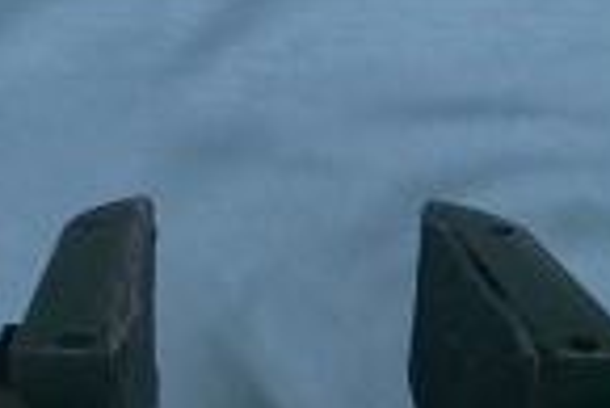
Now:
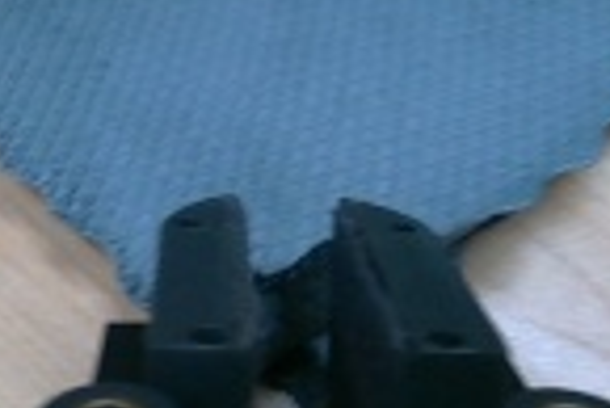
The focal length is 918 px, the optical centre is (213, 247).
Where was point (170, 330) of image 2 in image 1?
on the gripper
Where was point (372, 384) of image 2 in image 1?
on the gripper
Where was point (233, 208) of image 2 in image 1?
on the gripper
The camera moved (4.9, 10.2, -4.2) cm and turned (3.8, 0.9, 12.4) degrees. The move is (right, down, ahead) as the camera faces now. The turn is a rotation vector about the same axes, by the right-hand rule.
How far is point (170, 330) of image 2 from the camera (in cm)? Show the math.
In image 1: it moves with the camera, so can't triangulate
Depth ≈ 7.7 cm
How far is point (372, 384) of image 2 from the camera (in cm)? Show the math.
In image 1: it moves with the camera, so can't triangulate
Depth ≈ 8.0 cm
